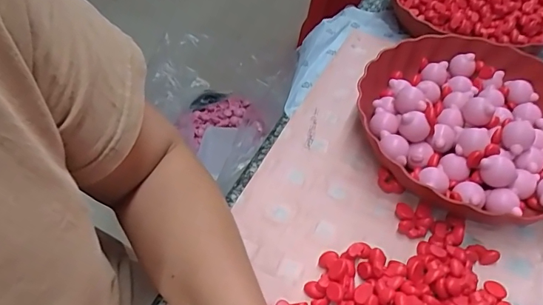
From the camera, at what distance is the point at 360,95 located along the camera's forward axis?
42.8cm

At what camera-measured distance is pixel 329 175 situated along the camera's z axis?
41.8cm

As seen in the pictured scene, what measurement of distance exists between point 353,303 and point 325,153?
0.521 ft

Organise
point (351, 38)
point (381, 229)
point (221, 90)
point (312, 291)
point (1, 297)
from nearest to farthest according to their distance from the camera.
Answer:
point (1, 297) < point (312, 291) < point (381, 229) < point (351, 38) < point (221, 90)

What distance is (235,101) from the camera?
1319 millimetres

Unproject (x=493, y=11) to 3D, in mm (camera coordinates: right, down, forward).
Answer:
(264, -167, 502)

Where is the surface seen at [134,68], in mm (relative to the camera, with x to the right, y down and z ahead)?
(-96, -59, 310)

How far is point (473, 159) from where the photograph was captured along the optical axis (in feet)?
1.27

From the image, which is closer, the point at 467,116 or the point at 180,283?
the point at 180,283

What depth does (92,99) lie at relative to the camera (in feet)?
0.86

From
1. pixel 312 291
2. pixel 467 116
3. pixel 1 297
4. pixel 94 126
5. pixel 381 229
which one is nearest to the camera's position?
pixel 1 297

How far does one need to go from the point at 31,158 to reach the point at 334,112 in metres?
0.32

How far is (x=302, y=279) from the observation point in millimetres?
347

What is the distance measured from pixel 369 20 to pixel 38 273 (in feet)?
1.68

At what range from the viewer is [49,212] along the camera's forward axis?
0.22m

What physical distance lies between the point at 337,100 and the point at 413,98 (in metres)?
0.09

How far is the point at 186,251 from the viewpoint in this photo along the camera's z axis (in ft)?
0.99

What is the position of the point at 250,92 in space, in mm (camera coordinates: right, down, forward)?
(-63, -181, 1326)

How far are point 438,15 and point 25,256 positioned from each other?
0.49 m

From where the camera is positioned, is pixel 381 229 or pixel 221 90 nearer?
pixel 381 229

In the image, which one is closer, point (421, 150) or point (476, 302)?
point (476, 302)

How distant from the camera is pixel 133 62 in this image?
31.1 centimetres

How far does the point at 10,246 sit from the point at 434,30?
477 millimetres
